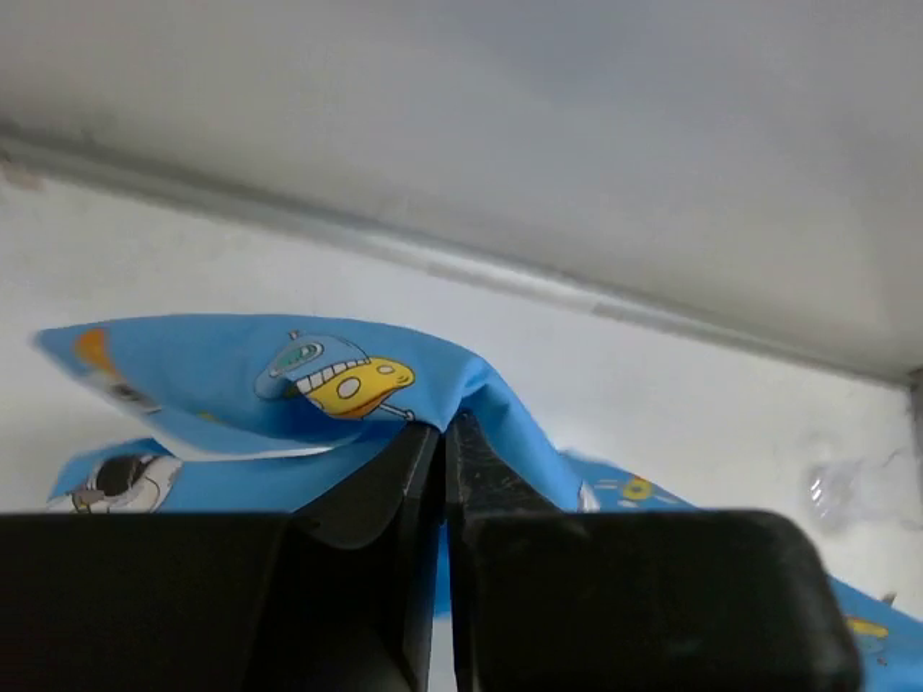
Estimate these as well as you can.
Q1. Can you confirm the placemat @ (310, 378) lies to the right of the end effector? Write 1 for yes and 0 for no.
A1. 0

